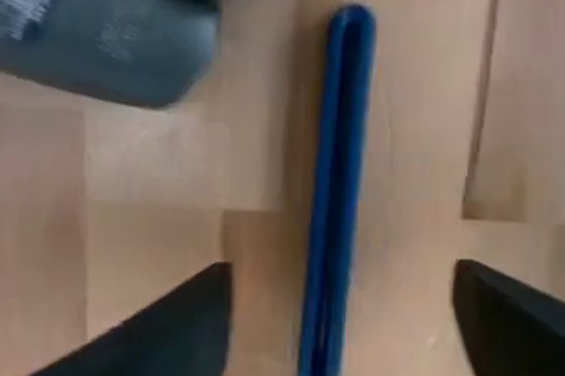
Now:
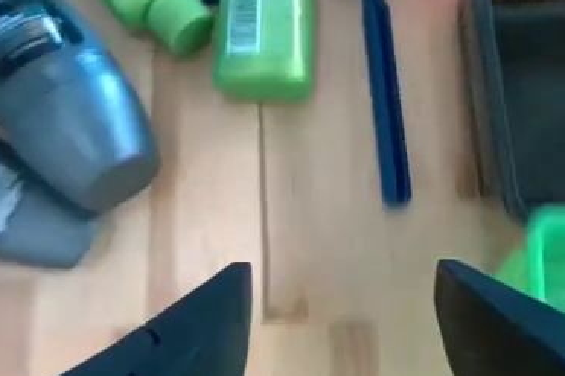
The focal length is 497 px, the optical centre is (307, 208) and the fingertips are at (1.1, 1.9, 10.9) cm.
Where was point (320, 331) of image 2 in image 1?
[539, 233]
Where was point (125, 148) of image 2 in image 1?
out of view
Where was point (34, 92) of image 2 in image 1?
out of view
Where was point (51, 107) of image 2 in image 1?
out of view
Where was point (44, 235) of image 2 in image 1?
[119, 30]
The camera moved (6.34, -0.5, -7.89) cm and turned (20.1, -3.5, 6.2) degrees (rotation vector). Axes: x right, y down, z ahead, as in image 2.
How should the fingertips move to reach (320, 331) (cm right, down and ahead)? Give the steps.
Match in image 1: (539, 233)
Lens distortion: small
With the camera's turn undone = (539, 233) rotated by (-20.1, 3.5, -6.2) degrees = (608, 391)
Parallax in x = 608 - 320 = 288 px
Pixels from centre = 608 - 307 = 301 px
Depth = (focal length × move right - pixels from centre × move ahead) / parallax = (497 × 6.34 - 301 × (-7.89)) / 288 = (3150.98 - (-2374.89)) / 288 = 5525.87 / 288 = 19.2 cm
Right of the camera = (x - centre x) × depth / focal length = (320 - 307) × 19.2 / 497 = 0.5 cm
Down from the camera = (y - centre y) × depth / focal length = (331 - 208) × 19.2 / 497 = 4.8 cm
From the fingertips = (right, down, depth) - fingertips = (0.5, 4.8, 19.2) - (1.1, 1.9, 10.9) = (-0.6, 2.9, 8.3) cm
Between the fingers? no
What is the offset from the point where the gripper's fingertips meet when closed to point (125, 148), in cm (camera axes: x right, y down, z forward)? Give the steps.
Match in image 1: out of view, so can't triangulate
Depth ≈ 15.7 cm
Right of the camera = (x - centre x) × depth / focal length = (125 - 307) × 15.7 / 497 = -5.7 cm
Down from the camera = (y - centre y) × depth / focal length = (148 - 208) × 15.7 / 497 = -1.9 cm
From the fingertips = (right, down, depth) - fingertips = (-5.7, -1.9, 15.7) - (1.1, 1.9, 10.9) = (-6.8, -3.8, 4.8) cm
Between the fingers? no
